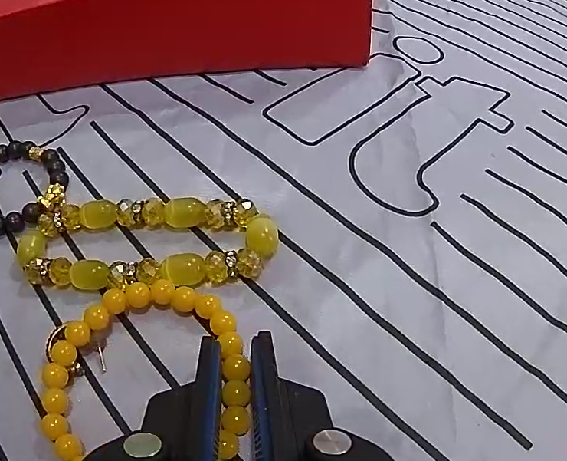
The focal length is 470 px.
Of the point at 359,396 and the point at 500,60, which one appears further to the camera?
the point at 500,60

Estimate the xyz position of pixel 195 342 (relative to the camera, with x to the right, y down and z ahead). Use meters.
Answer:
(-0.025, 0.032, 0.131)

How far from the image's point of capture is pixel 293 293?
0.140 m

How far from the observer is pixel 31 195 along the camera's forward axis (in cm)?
17.3

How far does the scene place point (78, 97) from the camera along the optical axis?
21.1cm

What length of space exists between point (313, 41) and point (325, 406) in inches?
6.28

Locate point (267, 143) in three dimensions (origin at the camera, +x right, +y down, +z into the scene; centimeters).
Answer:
(-0.6, -3.3, 18.0)

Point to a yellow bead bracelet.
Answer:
[147,295]

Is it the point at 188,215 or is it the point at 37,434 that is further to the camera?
the point at 188,215

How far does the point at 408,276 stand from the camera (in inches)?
5.53

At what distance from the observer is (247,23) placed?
7.50 inches

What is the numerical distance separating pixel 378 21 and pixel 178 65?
0.113 m

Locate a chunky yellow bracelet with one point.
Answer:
(152, 242)

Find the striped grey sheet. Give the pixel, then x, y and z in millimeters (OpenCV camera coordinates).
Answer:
[542, 257], at (86, 8, 140)

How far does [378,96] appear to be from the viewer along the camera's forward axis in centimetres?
19.5

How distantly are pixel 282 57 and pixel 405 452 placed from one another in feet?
0.549

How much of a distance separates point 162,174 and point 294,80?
2.96 inches

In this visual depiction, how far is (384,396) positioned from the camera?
118 mm

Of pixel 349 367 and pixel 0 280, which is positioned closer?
pixel 349 367

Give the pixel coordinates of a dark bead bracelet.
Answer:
[52, 173]

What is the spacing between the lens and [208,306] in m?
0.133

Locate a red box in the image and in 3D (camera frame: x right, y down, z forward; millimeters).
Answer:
(158,43), at (-55, -84, 197)
